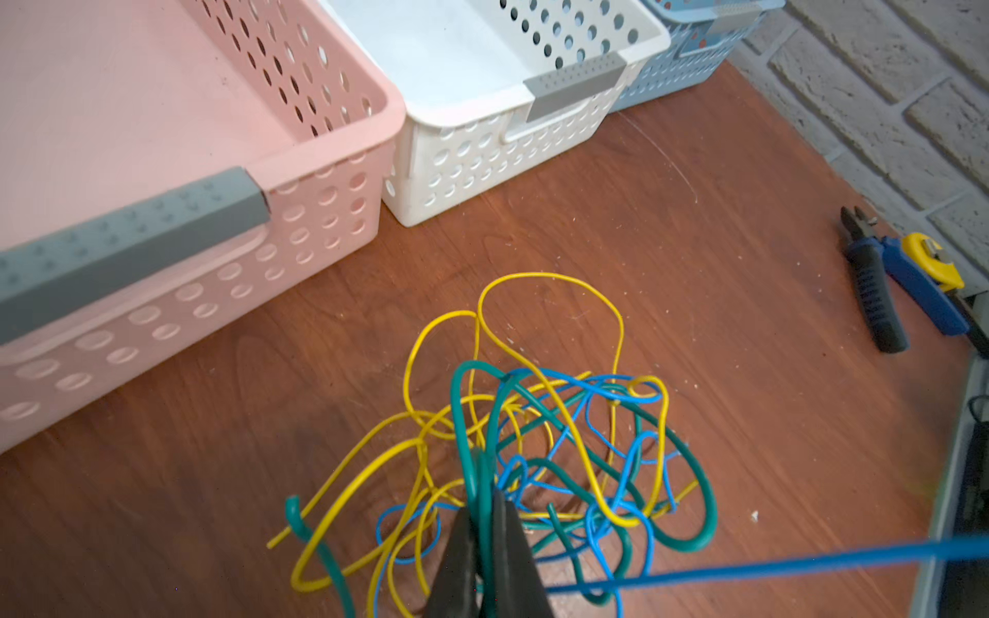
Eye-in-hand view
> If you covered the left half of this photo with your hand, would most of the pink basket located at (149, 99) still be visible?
no
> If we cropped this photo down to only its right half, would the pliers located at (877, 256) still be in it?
yes
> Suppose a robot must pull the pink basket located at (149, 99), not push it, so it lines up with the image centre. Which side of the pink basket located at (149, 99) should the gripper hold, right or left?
right
